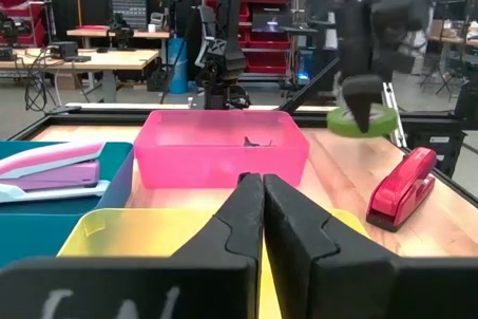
fingertip centering move for the red stapler: 7.7 in to the right, then 6.0 in down
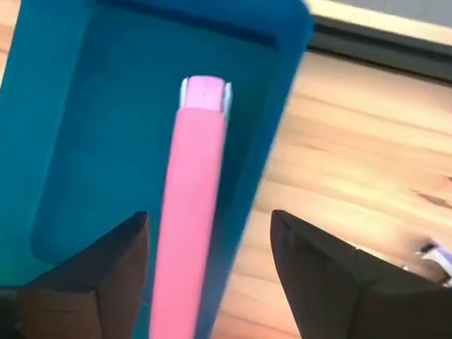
fingertip centering move for the purple staple remover at [434, 253]: 6.5 in to the right, then 2.9 in down
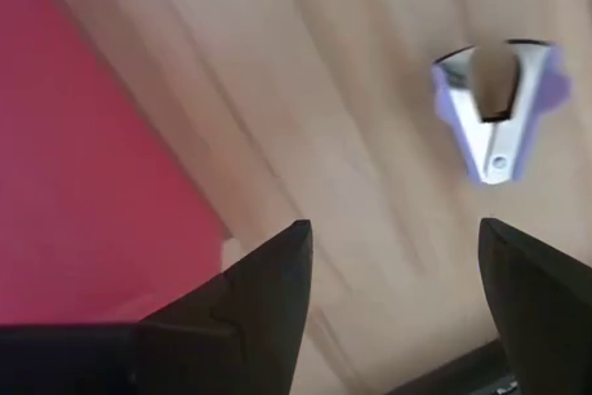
fingertip centering move for the purple staple remover: 1.5 in to the right, then 0.4 in up
